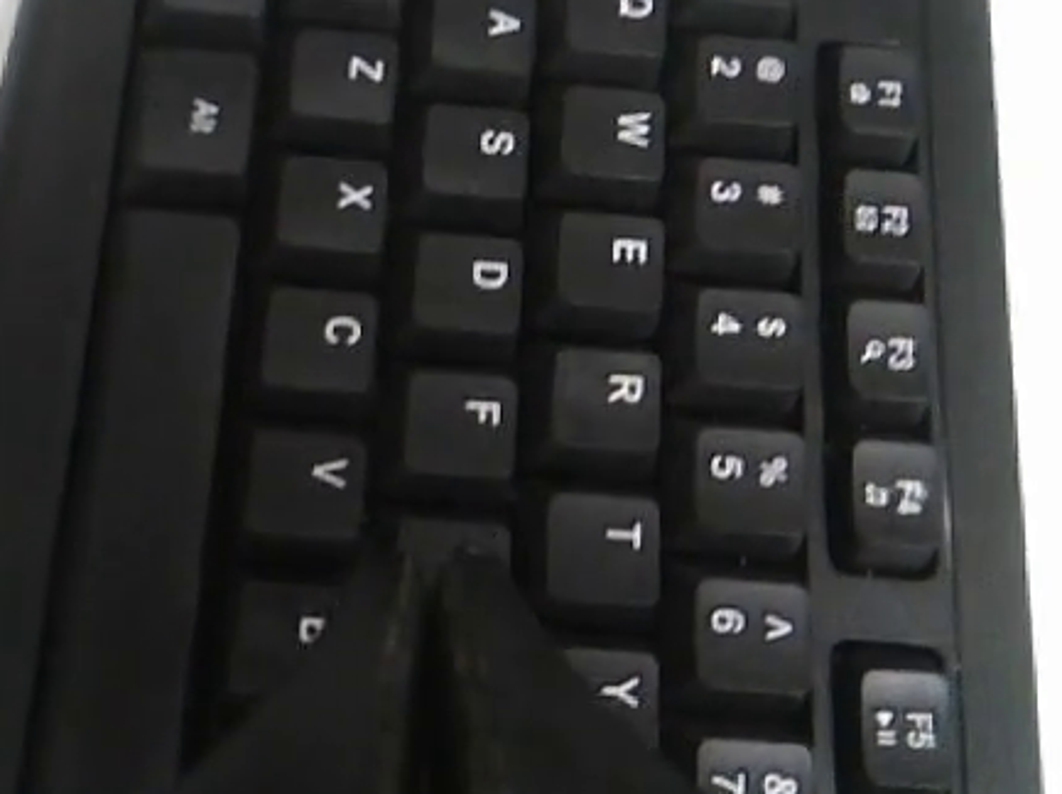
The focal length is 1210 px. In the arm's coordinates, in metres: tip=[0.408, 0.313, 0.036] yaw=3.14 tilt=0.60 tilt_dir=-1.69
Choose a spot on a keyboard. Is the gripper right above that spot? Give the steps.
Keyboard: pixel (508, 192)
Spot straight below the gripper: (399, 694)
Offset right in the picture: about 0.014 m
Offset up in the picture: about 0.067 m
Picture right, in the arm's axes = (cos(yaw), sin(yaw)) = (cos(3.14), sin(3.14)) = (-1.000, 0.002)
Picture up, in the arm's axes = (-sin(yaw), cos(yaw)) = (-0.002, -1.000)
Move = offset right * picture right + offset up * picture up = 0.014 * (-1.000, 0.002) + 0.067 * (-0.002, -1.000) = (-0.014, -0.067) m
New position = tip + move = (0.408, 0.313) + (-0.014, -0.067) = (0.394, 0.246) m
Distance to move = sqrt((-0.014)^2 + (-0.067)^2) = 0.068 m
Lined up (within 0.02 m)? 0.068 >= 0.02, so no
